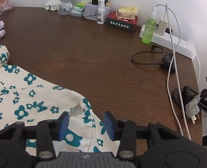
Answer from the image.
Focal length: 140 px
How far does the spot at pixel [178, 61] lie from the point of view of this shot (centimetres)?
Answer: about 38.4 centimetres
the camera and the brown table at [87, 60] less than 13 centimetres apart?
Answer: no
Find the distance between the spot at pixel [56, 89] and the camera. [centimetres]
Answer: about 22.9 centimetres
Next, the distance between the spot at pixel [143, 46] and the brown table at [87, 60]. [centimetres]
Answer: about 19.6 centimetres
